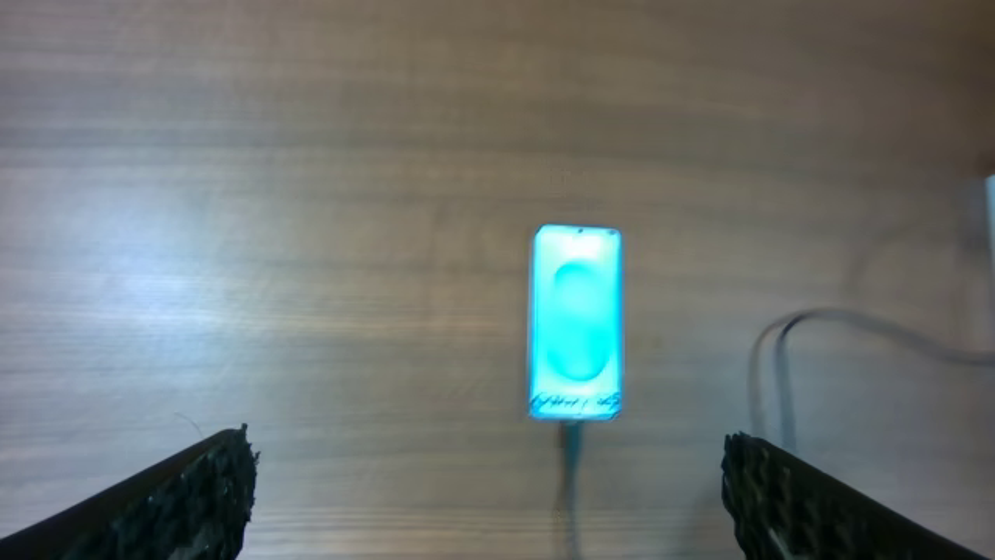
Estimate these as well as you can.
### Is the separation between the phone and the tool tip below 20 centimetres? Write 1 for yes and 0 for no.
0

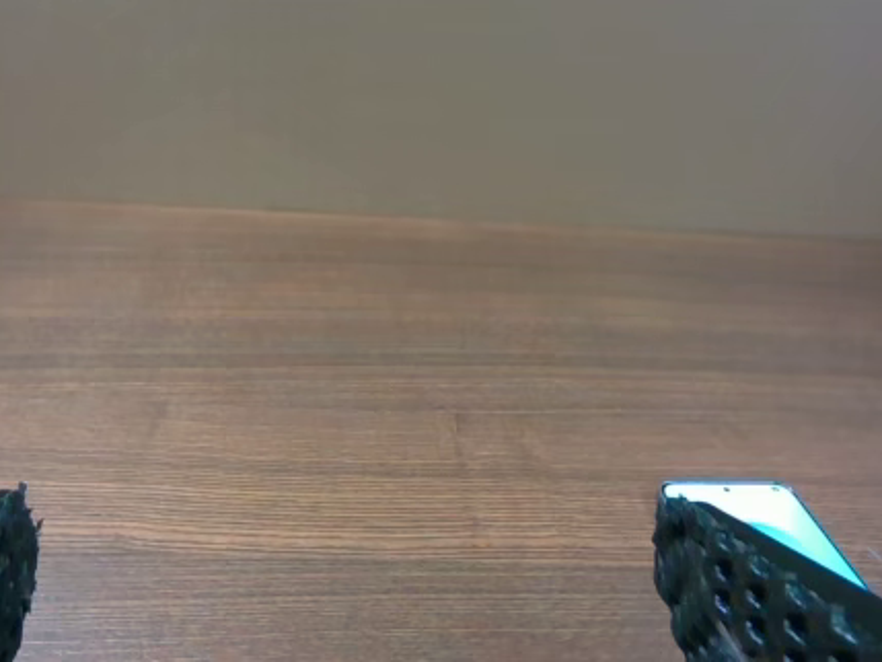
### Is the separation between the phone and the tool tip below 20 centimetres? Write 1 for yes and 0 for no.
0

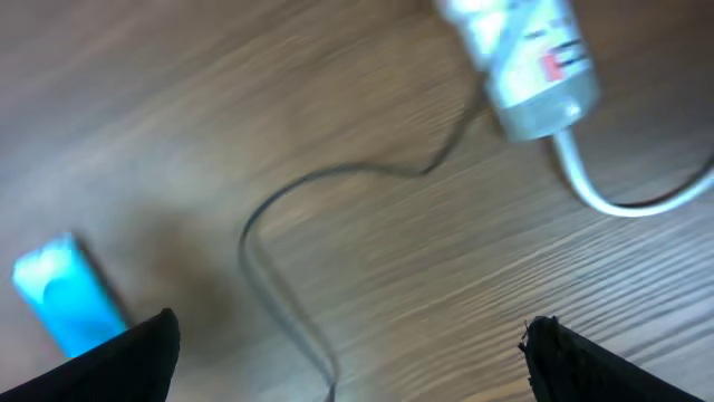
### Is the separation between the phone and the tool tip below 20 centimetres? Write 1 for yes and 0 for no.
0

